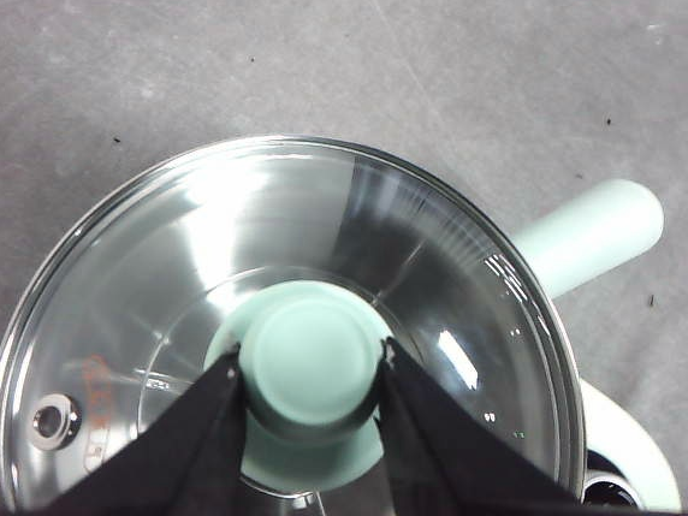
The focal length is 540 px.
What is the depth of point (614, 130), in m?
0.38
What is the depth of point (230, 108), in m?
0.35
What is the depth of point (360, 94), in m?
0.37
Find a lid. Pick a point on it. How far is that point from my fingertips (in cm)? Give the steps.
Where the fingertips would meet: at (316, 359), depth ≈ 12.3 cm
Lid: at (149, 284), depth ≈ 16.0 cm
Ahead = object depth - fingertip depth = 16.0 - 12.3 = 3.7 cm
Right of the fingertips ≈ -4.9 cm
Down from the fingertips ≈ -1.3 cm
Total distance = √(ahead² + right² + down²) = √(3.7² + (-4.9)² + (-1.3)²) = 6.3 cm
